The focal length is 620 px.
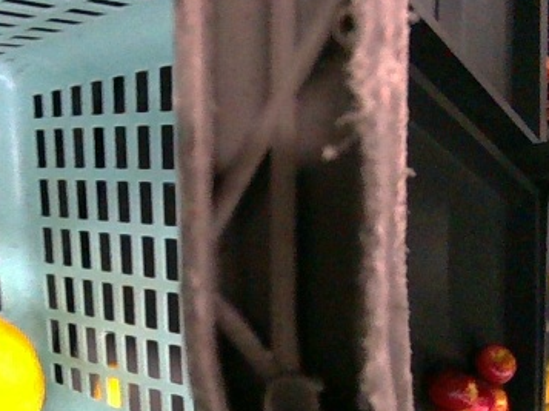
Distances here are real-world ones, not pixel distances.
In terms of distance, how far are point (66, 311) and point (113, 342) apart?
37 mm

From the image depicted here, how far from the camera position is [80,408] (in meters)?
0.322

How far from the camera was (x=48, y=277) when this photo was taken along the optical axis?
32.8 cm

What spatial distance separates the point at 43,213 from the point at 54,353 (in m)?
0.082

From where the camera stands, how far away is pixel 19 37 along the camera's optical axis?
270 mm

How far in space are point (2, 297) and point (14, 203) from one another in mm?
52

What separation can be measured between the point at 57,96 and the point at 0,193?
0.069 metres

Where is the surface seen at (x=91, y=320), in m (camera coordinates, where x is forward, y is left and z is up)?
(0.312, 0.096, -0.060)

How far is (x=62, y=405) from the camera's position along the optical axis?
1.078 ft

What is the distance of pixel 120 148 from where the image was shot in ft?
0.947

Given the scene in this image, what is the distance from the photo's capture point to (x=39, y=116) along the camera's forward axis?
0.335m

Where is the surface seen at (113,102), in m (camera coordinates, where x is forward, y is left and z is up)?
(0.286, 0.076, 0.048)

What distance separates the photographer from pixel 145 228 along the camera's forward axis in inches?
11.23

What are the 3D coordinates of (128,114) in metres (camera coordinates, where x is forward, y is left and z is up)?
(0.282, 0.067, 0.042)

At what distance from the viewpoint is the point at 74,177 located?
1.008 ft

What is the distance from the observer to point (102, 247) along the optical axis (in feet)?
0.991
